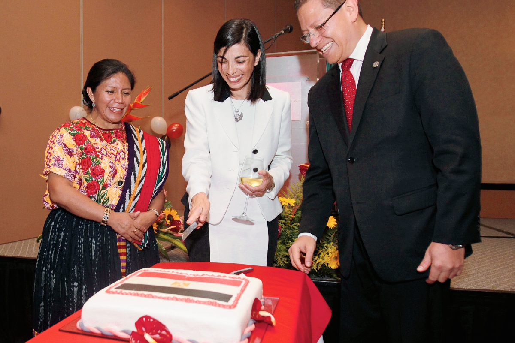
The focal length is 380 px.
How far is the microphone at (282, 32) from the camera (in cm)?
299.8
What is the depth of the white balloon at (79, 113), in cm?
334.0
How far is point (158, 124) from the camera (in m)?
4.266
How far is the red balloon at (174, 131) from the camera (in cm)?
460.2
